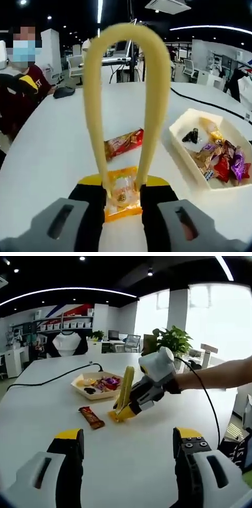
Of the two, the red snack bar at pixel (123, 143) and the cream container tray at pixel (187, 159), which is closest to the camera?
Answer:
That would be the cream container tray.
Of the two, the yellow-wrapped snack at pixel (121, 194) and the spot at pixel (56, 46), which is closest to the camera?
Answer:
That would be the yellow-wrapped snack at pixel (121, 194).
Of the two, the spot at pixel (173, 95) and the spot at pixel (140, 77), which is closest to the camera?
Answer:
That would be the spot at pixel (173, 95).
Of the two, the spot at pixel (115, 215) and the spot at pixel (54, 134), which is closest to the camera?
Answer:
That would be the spot at pixel (115, 215).
Of the two, the spot at pixel (143, 79) and the spot at pixel (196, 60), which is closest to the camera?
Answer:
That would be the spot at pixel (143, 79).
What is the direct line distance between the red snack bar at pixel (123, 143) and the spot at pixel (143, 79)?
Answer:
Best guess: 1768 mm.
